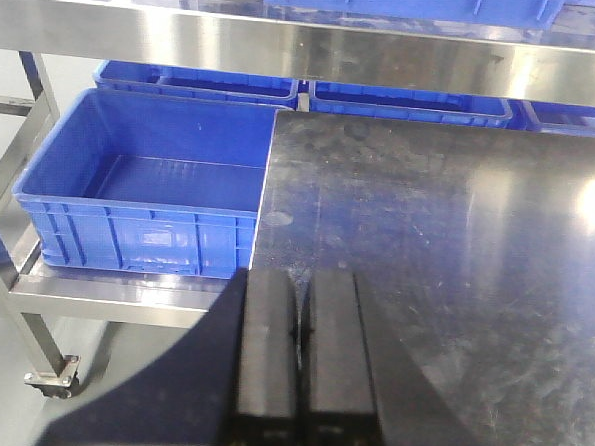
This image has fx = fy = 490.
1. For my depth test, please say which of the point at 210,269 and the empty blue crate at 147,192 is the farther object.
The empty blue crate at 147,192 is farther.
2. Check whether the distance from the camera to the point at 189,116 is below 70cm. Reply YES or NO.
NO
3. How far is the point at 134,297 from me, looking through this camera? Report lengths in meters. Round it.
Estimated at 0.84m.
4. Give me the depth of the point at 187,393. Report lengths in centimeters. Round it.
Roughly 7cm from the viewpoint.
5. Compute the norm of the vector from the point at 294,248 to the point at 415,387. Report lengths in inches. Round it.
Around 12in.
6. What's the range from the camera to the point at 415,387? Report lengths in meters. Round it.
The point at 415,387 sits about 0.08m away.
